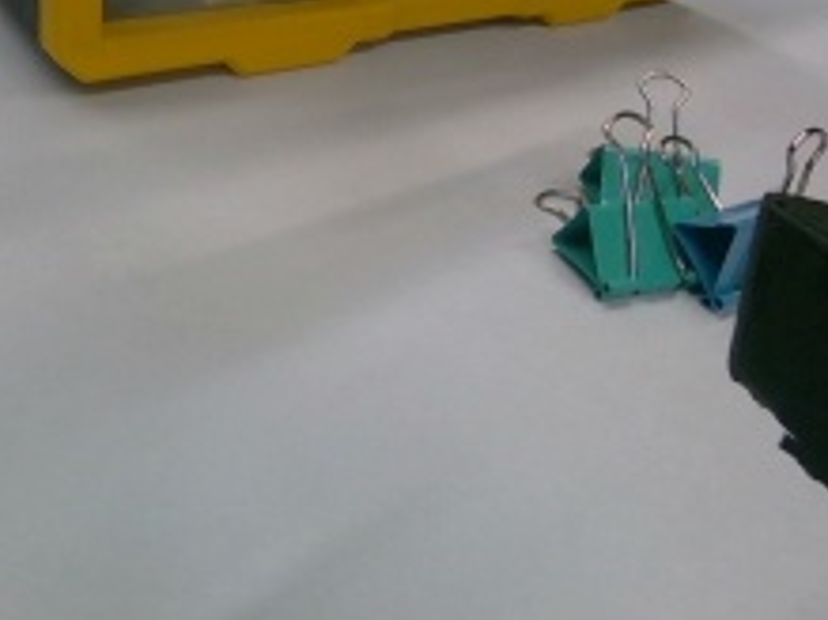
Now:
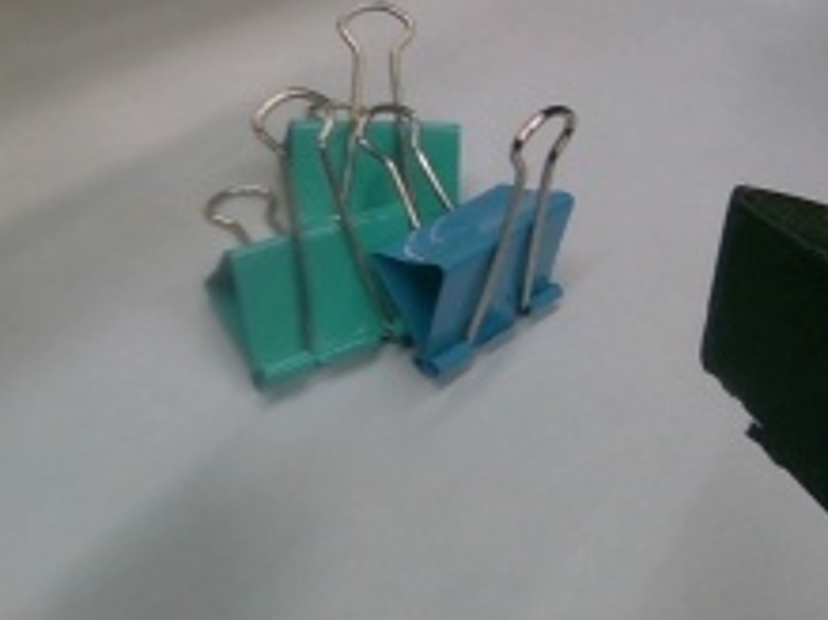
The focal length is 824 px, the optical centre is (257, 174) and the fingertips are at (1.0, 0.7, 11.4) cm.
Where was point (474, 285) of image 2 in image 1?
[751, 247]
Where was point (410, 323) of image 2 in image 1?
[701, 274]
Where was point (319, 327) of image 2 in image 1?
[641, 264]
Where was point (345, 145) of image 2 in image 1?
[648, 160]
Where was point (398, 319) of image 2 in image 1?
[692, 271]
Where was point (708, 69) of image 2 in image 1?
out of view
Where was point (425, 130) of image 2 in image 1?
[699, 159]
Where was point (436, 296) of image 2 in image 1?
[728, 248]
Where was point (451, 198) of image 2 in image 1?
[719, 205]
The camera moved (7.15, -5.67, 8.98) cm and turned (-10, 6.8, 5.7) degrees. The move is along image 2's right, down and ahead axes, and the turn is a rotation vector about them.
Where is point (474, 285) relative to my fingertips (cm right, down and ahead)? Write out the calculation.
In image 1: (751, 247)
Lens distortion: small
Without the rotation = (751, 247) rotated by (10, -6.8, -5.7) degrees = (626, 61)
Disparity in y = 61 − 285 = -224 px
Pixels from centre = 61 − 174 = -113 px
Depth = (focal length × move down − pixels from centre × move ahead) / disparity = (824 × (-5.67) − (-113) × 8.98) / (-224) = (-4672.08 − (-1014.74)) / (-224) = -3657.34 / (-224) = 16.3 cm
Right of the camera = (x − centre x) × depth / focal length = (474 − 257) × 16.3 / 824 = 4.3 cm
Down from the camera = (y − centre y) × depth / focal length = (285 − 174) × 16.3 / 824 = 2.2 cm
Offset = (right, down, depth) − fingertips = (4.3, 2.2, 16.3) − (1.0, 0.7, 11.4) = (3.3, 1.5, 4.9) cm
Between the fingers? no
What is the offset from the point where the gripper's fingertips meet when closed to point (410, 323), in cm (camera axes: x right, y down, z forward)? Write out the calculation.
In image 1: (701, 274)
Lens distortion: small
Without the rotation = (701, 274) rotated by (10, -6.8, -5.7) degrees = (582, 91)
Disparity in y = 91 − 323 = -232 px
Pixels from centre = 91 − 174 = -83 px
Depth = (focal length × move down − pixels from centre × move ahead) / disparity = (824 × (-5.67) − (-83) × 8.98) / (-232) = (-4672.08 − (-745.34)) / (-232) = -3926.74 / (-232) = 16.9 cm
Right of the camera = (x − centre x) × depth / focal length = (410 − 257) × 16.9 / 824 = 3.1 cm
Down from the camera = (y − centre y) × depth / focal length = (323 − 174) × 16.9 / 824 = 3.1 cm
Offset = (right, down, depth) − fingertips = (3.1, 3.1, 16.9) − (1.0, 0.7, 11.4) = (2.1, 2.4, 5.5) cm
Between the fingers? no
